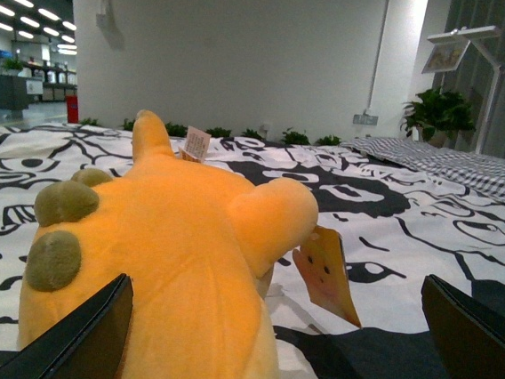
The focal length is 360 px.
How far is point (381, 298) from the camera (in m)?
0.304
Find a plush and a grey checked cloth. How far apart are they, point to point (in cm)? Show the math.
Plush: at (164, 276), depth: about 12.3 cm
Grey checked cloth: at (459, 165), depth: about 97.5 cm
Offset across the image: about 63.9 cm
Depth offset = 97.5 - 12.3 = 85.2 cm
Total distance = sqrt(offset across the image^2 + depth offset^2) = sqrt(63.9^2 + 85.2^2) = 106.5 cm
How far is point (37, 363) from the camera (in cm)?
6.6
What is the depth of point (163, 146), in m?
0.261
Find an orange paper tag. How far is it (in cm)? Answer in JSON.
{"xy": [325, 276], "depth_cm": 23.7}
